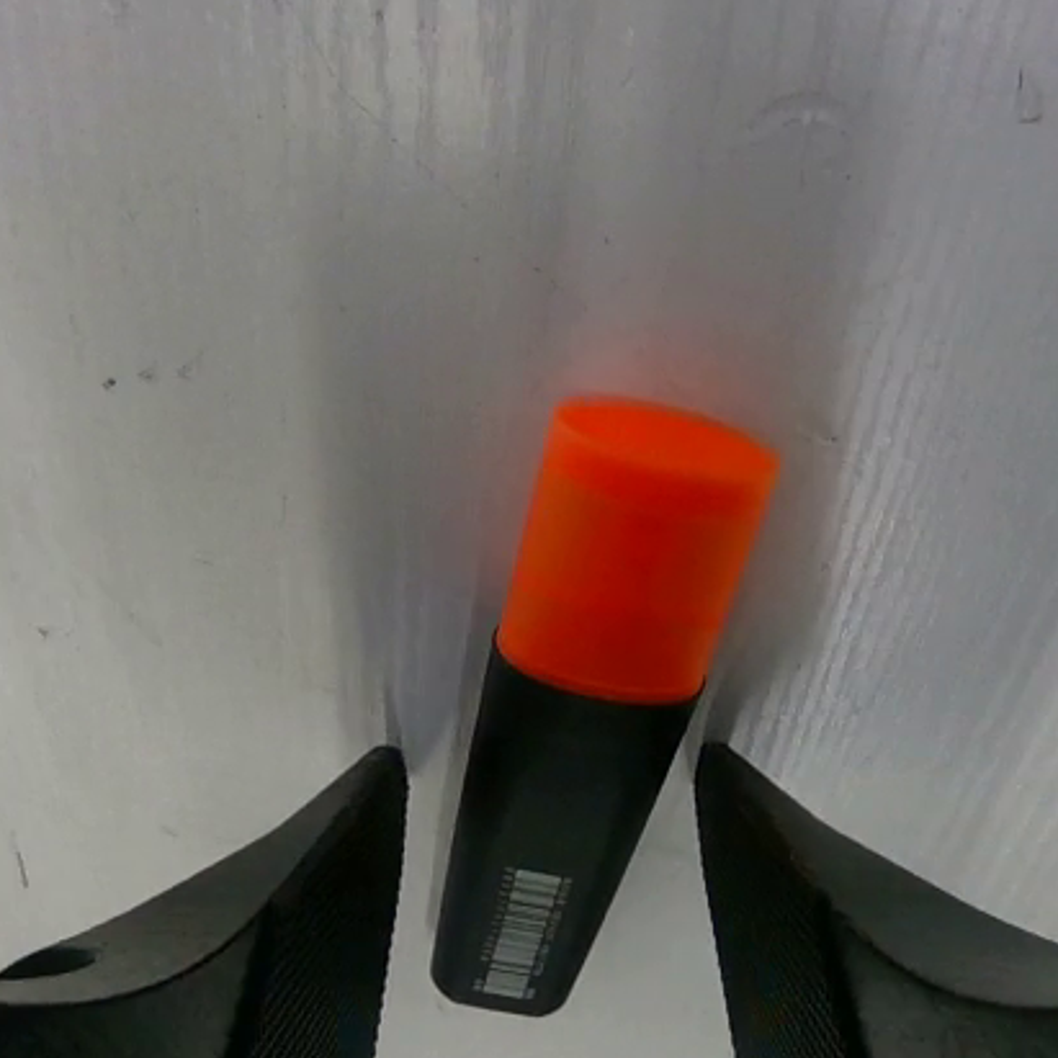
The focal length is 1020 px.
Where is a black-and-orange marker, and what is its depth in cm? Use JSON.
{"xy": [649, 498], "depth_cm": 10.9}
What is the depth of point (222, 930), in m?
0.083
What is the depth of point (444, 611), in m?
0.137
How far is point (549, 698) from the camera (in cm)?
12.4
